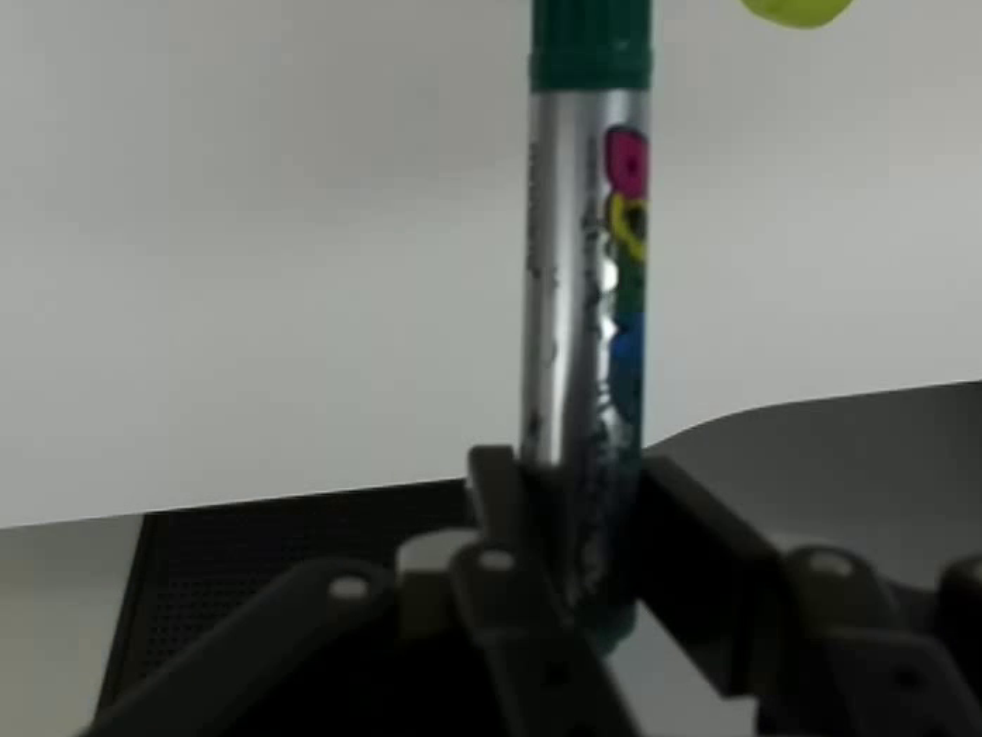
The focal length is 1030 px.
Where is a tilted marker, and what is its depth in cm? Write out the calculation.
Position in the image: (585, 249)
Edges: (526, 246), (647, 249)
Span in the image = √((647 - 526)² + (249 - 246)²) = 121 px
Physical span ≈ 1.8 cm
Depth = focal length · physical span / span in the image = 1030 · 1.8 / 121 = 15.3 cm
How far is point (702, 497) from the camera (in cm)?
14.5
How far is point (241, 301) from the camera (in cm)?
42.7
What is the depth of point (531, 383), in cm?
15.7
